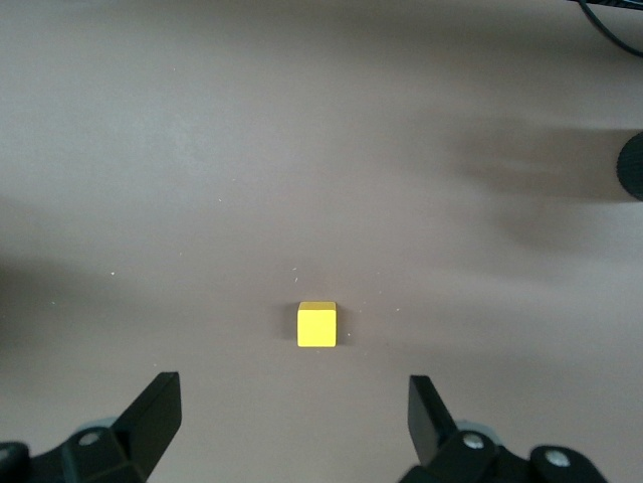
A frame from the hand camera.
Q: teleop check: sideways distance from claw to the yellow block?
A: 4 mm to the right
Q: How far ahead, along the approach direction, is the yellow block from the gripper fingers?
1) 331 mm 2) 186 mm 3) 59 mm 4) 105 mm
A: 1)
